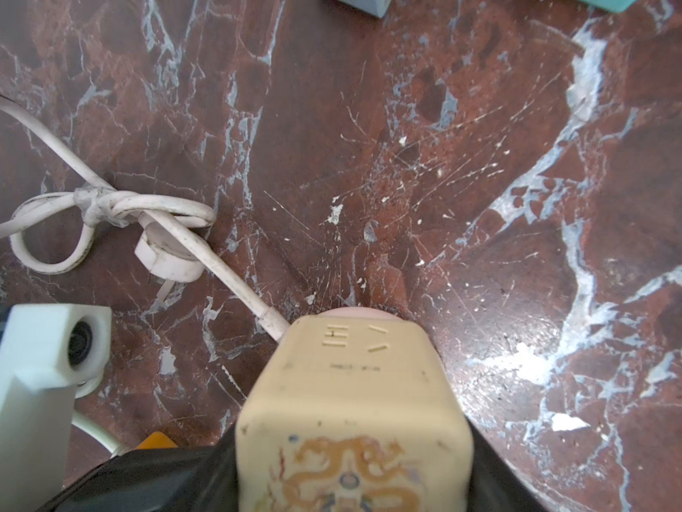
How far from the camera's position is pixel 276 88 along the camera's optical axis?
0.549 ft

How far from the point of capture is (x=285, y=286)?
17.9cm

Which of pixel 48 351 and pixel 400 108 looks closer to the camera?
pixel 48 351

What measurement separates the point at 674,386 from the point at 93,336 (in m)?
0.277

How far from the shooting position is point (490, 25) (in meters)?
0.138

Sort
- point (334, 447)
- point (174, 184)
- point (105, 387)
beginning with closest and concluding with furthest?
point (334, 447), point (174, 184), point (105, 387)

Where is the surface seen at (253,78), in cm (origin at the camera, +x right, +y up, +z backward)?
(-5.1, 9.6, -17.0)

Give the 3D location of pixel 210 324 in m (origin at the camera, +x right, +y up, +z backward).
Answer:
(-0.087, -0.043, -0.195)

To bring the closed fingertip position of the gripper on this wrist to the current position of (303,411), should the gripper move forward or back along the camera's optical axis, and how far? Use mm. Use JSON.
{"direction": "back", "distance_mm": 26}

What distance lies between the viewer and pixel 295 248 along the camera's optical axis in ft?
0.573

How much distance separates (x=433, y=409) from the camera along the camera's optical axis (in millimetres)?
69

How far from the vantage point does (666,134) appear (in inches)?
4.94

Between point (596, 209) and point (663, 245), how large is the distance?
0.032m

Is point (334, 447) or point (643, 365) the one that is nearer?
point (334, 447)

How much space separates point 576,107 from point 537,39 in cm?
3.5

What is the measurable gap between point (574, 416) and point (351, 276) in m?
0.135

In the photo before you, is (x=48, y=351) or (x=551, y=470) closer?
(x=48, y=351)

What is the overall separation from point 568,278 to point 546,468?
9.7 centimetres

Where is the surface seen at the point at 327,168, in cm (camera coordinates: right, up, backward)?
(-0.7, 4.6, -16.5)

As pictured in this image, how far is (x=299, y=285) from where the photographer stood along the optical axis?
0.176 meters

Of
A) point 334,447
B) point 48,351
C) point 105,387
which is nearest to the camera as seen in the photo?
point 334,447

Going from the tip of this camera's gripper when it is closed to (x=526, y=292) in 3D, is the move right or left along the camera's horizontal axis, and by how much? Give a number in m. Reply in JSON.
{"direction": "right", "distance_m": 0.093}

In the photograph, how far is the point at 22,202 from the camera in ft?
0.741

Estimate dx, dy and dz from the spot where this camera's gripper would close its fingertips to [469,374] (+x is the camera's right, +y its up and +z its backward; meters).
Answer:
(0.068, -0.010, -0.062)

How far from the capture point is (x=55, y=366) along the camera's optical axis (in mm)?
113

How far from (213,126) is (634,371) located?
260 millimetres

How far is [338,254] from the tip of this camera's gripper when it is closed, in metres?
0.090
